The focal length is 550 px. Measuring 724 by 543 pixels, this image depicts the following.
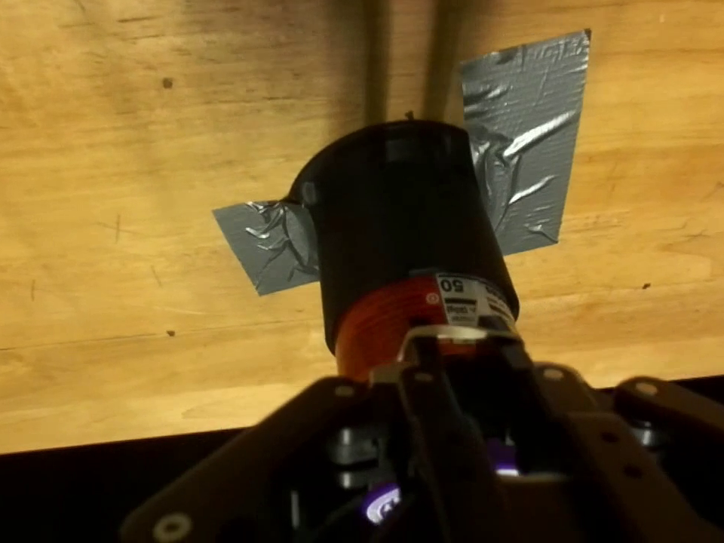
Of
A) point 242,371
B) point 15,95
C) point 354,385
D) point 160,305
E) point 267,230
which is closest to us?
point 354,385

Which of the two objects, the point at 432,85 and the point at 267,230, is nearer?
the point at 432,85

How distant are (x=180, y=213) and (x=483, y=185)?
0.14 meters

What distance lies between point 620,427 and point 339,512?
2.34 inches

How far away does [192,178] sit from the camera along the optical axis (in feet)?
0.79

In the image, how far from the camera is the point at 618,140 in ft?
0.83

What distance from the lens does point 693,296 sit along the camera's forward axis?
36.6 centimetres

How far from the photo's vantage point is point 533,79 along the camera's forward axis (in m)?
0.22

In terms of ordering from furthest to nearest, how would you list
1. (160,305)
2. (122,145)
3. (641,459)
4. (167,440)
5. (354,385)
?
(167,440) > (160,305) > (122,145) > (354,385) > (641,459)

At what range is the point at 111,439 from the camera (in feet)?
1.43

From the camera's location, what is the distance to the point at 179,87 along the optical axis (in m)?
0.20

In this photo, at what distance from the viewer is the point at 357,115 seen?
8.83 inches

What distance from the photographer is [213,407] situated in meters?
0.41

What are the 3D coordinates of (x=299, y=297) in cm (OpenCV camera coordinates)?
(-3.7, 1.5, 31.9)

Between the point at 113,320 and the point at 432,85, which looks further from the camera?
the point at 113,320

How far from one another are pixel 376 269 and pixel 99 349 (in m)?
0.23

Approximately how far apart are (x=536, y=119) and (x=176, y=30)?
14.7 centimetres

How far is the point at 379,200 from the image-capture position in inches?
8.28

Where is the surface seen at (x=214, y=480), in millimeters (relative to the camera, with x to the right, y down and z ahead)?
(-25, 35, 92)

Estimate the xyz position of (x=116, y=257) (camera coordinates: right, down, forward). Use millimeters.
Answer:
(-122, -7, 274)

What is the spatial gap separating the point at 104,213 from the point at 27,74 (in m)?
0.07

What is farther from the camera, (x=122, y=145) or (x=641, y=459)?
(x=122, y=145)

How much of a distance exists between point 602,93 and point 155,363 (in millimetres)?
298
